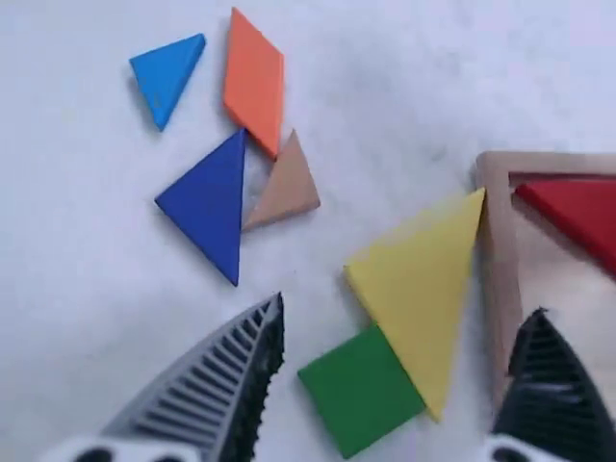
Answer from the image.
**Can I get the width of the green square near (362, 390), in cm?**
Probably around 3.6 cm.

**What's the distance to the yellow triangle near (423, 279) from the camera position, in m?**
I'd say 0.177 m.

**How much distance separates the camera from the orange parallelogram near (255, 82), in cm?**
Roughly 18.5 cm from the viewpoint.

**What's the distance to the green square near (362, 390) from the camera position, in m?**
0.164 m.

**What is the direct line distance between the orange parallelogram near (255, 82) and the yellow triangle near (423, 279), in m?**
0.109 m or so.

